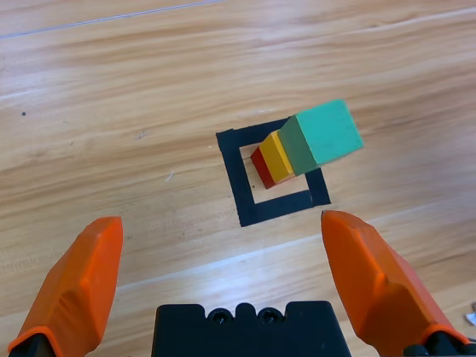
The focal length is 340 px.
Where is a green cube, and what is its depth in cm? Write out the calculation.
Pixel: (317, 136)
Edge pixels: (285, 150), (352, 120)
Size in the image = sqrt((352 - 285)^2 + (150 - 120)^2) = 73 px
True size ≈ 5.3 cm
Depth = focal length * true size / size in the image = 340 * 5.3 / 73 = 24.7 cm
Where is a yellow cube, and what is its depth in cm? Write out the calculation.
Pixel: (274, 154)
Edge pixels: (267, 137), (284, 178)
Size in the image = sqrt((284 - 267)^2 + (178 - 137)^2) = 44 px
True size ≈ 3.9 cm
Depth = focal length * true size / size in the image = 340 * 3.9 / 44 = 30.1 cm
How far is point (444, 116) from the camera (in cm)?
38.6
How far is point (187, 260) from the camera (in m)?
0.334
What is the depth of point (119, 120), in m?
0.349
